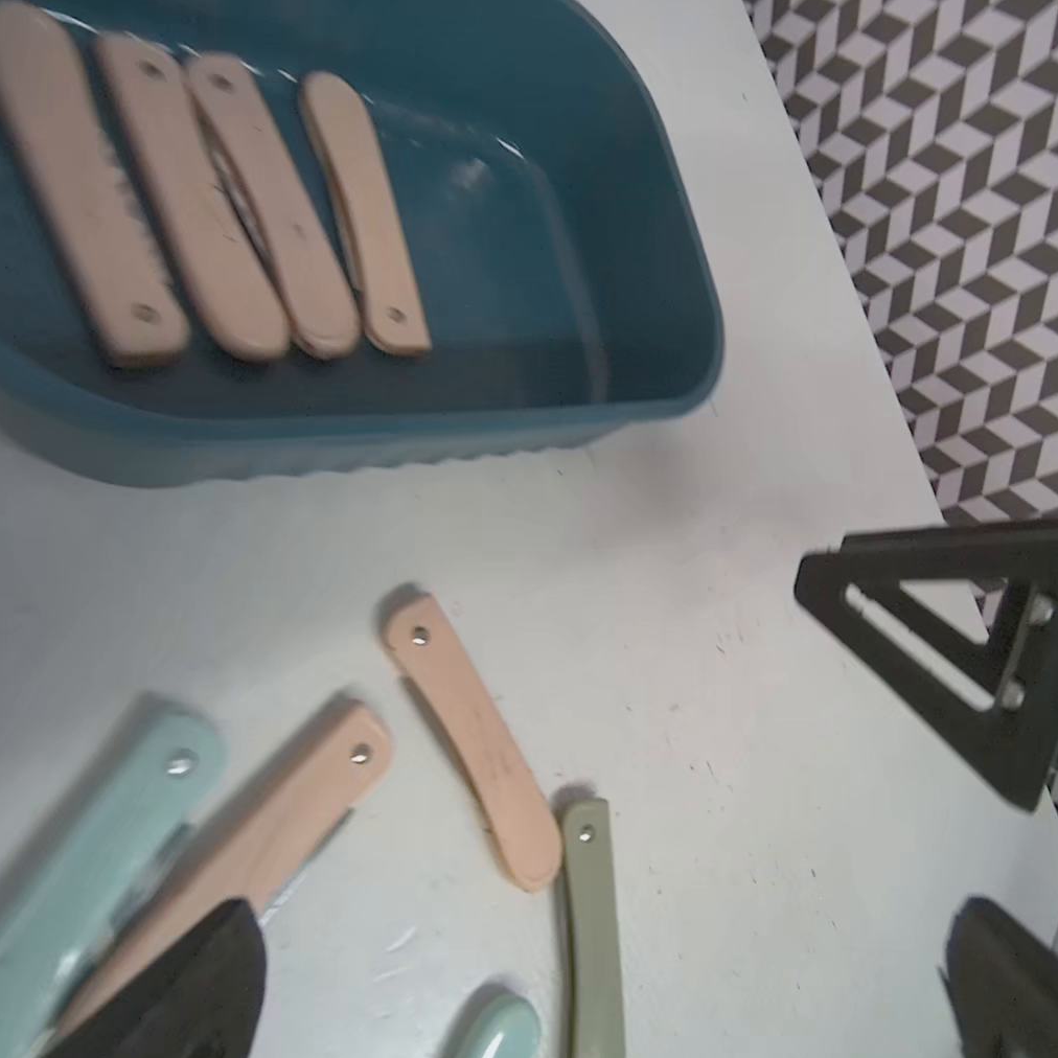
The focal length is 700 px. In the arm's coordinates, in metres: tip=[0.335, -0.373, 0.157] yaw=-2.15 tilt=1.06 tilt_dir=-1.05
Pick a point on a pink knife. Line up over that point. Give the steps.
Pink knife: at (261, 844)
Going straight down, the gripper lands at: (271, 886)
Offset right in the image ≈ -0.004 m
Offset up in the image ≈ 0.009 m
Image right, in the arm's axes = (cos(yaw), sin(yaw)) = (cos(-2.15), sin(-2.15)) = (-0.547, -0.837)
Image up, in the arm's axes = (-sin(yaw), cos(yaw)) = (0.837, -0.547)
Move = offset right * image right + offset up * image up = -0.004 * (-0.547, -0.837) + 0.009 * (0.837, -0.547) = (0.010, -0.002) m
Goal = tip + move = (0.335, -0.373) + (0.010, -0.002) = (0.345, -0.375) m
Length of the move = sqrt(0.010^2 + (-0.002)^2) = 0.010 m
Lined up already (within 0.02 m)? 0.010 < 0.02, so yes
